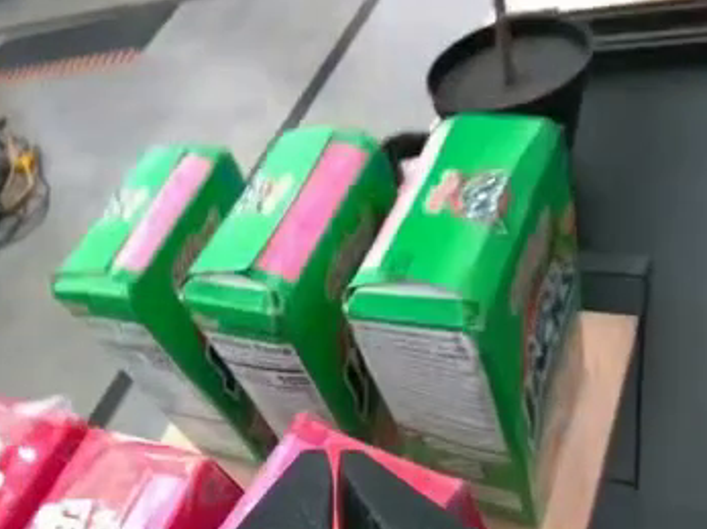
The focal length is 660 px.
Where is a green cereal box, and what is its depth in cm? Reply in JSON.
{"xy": [463, 287], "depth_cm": 15.5}
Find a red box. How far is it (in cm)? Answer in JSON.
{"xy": [137, 507], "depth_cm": 15.6}
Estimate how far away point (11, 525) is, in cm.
17.2
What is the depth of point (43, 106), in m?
3.147
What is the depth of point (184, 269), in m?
0.227
